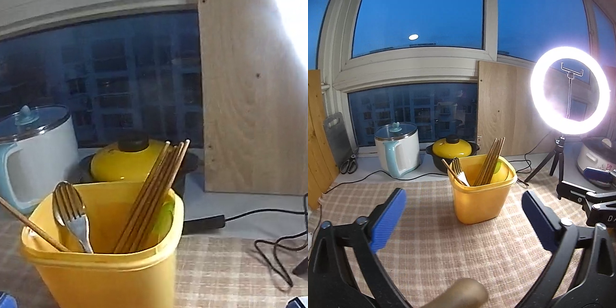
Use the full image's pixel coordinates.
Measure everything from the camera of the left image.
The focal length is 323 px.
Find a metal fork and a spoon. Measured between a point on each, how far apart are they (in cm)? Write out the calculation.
Metal fork: at (78, 226), depth ≈ 34.5 cm
Spoon: at (61, 203), depth ≈ 33.7 cm
Gap across the image ≈ 3.1 cm
Depth gap = 34.5 - 33.7 = 0.8 cm
Total distance = sqrt(gap across the image^2 + depth gap^2) = sqrt(3.1^2 + 0.8^2) = 3.2 cm
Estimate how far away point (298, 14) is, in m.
0.231
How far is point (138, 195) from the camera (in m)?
0.324
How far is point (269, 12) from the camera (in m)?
0.407
